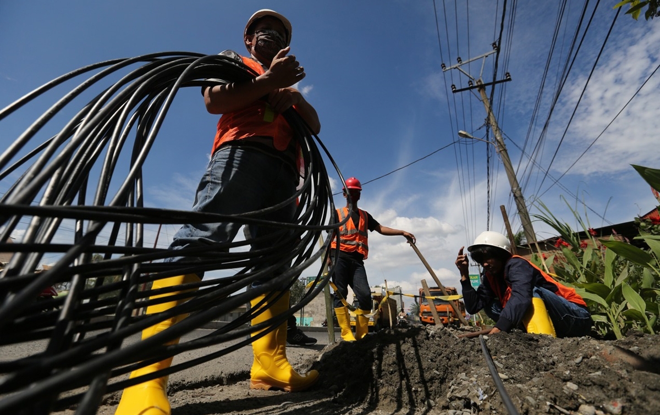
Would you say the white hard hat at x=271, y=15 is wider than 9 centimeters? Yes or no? Yes
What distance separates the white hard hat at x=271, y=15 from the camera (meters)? Approximately 2.125 meters
